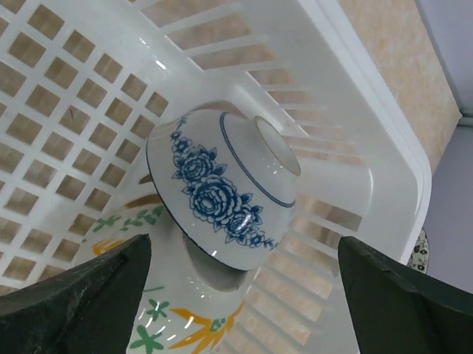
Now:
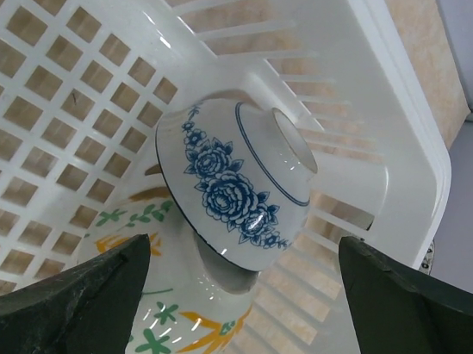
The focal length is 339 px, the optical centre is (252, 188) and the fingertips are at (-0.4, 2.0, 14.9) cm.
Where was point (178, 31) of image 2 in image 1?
[167, 49]
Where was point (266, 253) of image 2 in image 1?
[253, 253]
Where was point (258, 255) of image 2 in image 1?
[245, 254]
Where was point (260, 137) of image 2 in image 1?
[243, 143]
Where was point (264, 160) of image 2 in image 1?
[247, 164]
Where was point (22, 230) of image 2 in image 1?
[24, 238]
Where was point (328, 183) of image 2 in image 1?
[319, 188]
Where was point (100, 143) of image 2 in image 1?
[96, 155]
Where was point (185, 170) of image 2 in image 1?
[173, 175]
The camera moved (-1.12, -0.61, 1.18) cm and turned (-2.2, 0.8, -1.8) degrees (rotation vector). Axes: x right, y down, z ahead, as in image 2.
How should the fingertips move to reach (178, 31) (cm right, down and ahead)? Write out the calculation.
Same point in image 1: (167, 49)
Lens distortion: small
With the camera's turn undone = (167, 49) rotated by (2.2, -0.8, 1.8) degrees = (165, 30)
Disparity in x = 165 - 178 = -13 px
Pixels from centre = 165 - 252 = -87 px
Depth = (focal length × move right - pixels from centre × move ahead) / disparity = (339 × (-1.12) - (-87) × 1.18) / (-13) = (-379.68 - (-102.66)) / (-13) = -277.02 / (-13) = 21.3 cm
Right of the camera = (x - centre x) × depth / focal length = (178 - 252) × 21.3 / 339 = -4.6 cm
Down from the camera = (y - centre y) × depth / focal length = (31 - 188) × 21.3 / 339 = -9.9 cm
From the fingertips = (right, down, depth) - fingertips = (-4.6, -9.9, 21.3) - (-0.4, 2.0, 14.9) = (-4.2, -11.9, 6.4) cm
Would closing now pinch that exact spot? no
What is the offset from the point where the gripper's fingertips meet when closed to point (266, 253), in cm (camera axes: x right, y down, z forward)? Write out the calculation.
Same point in image 1: (253, 253)
Lens distortion: small
With the camera's turn undone = (253, 253) rotated by (2.2, -0.8, 1.8) degrees = (246, 240)
Disparity in x = 246 - 266 = -20 px
Pixels from centre = 246 - 252 = -6 px
Depth = (focal length × move right - pixels from centre × move ahead) / disparity = (339 × (-1.12) - (-6) × 1.18) / (-20) = (-379.68 - (-7.08)) / (-20) = -372.6 / (-20) = 18.6 cm
Right of the camera = (x - centre x) × depth / focal length = (266 - 252) × 18.6 / 339 = 0.8 cm
Down from the camera = (y - centre y) × depth / focal length = (253 - 188) × 18.6 / 339 = 3.6 cm
From the fingertips = (right, down, depth) - fingertips = (0.8, 3.6, 18.6) - (-0.4, 2.0, 14.9) = (1.2, 1.6, 3.7) cm
Would closing now pinch that exact spot? no
